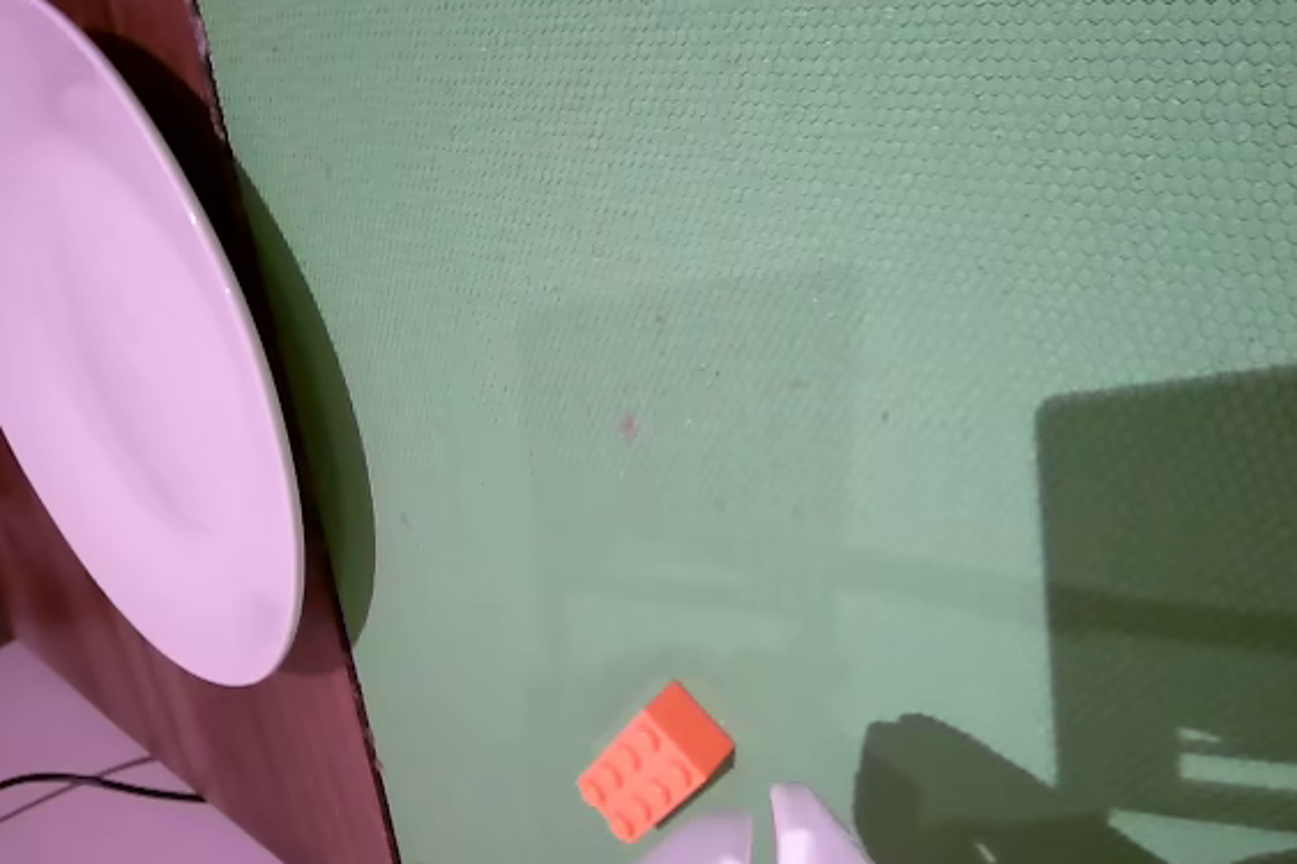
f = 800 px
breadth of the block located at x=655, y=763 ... 2 cm.
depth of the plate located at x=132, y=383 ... 25 cm.
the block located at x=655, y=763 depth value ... 15 cm.
